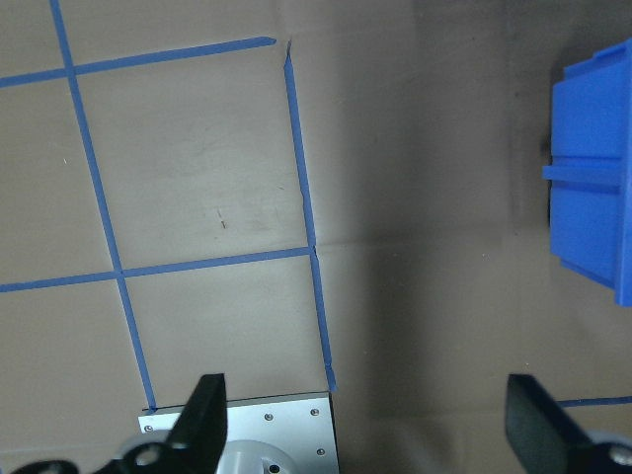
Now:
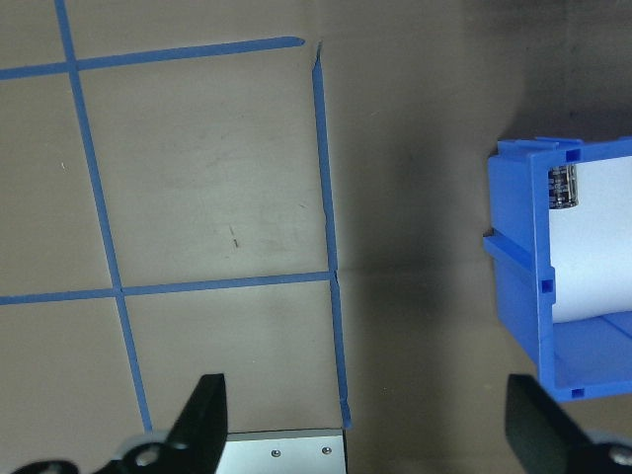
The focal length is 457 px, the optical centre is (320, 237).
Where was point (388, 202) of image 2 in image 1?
[358, 181]
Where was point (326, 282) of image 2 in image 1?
[306, 257]
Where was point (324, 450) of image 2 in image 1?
[312, 412]
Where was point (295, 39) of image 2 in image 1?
[267, 39]
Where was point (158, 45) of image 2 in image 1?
[146, 50]
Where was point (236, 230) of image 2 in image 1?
[223, 213]
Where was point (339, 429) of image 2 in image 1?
[325, 392]
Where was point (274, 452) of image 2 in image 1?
[266, 416]
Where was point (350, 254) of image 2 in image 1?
[326, 230]
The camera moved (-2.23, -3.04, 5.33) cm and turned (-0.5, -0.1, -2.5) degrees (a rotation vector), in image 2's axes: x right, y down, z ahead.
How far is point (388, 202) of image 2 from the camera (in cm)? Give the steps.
Match in image 1: (358, 181)
Lens distortion: small
Without the rotation = (358, 181) rotated by (0.5, 0.1, 2.5) degrees = (361, 179)
Parallax in x = 361 - 388 = -27 px
Pixels from centre = 361 - 320 = 41 px
Depth = (focal length × move right - pixels from centre × move ahead) / parallax = (457 × (-2.23) - 41 × 5.33) / (-27) = (-1019.11 - 218.53) / (-27) = -1237.64 / (-27) = 45.8 cm
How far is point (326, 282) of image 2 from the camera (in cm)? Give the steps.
Match in image 1: (306, 257)
Lens distortion: small
Without the rotation = (306, 257) rotated by (0.5, 0.1, 2.5) degrees = (306, 252)
Parallax in y = 252 - 282 = -30 px
Pixels from centre = 252 - 237 = 15 px
Depth = (focal length × move down - pixels from centre × move ahead) / parallax = (457 × (-3.04) - 15 × 5.33) / (-30) = (-1389.28 - 79.95) / (-30) = -1469.23 / (-30) = 49.0 cm
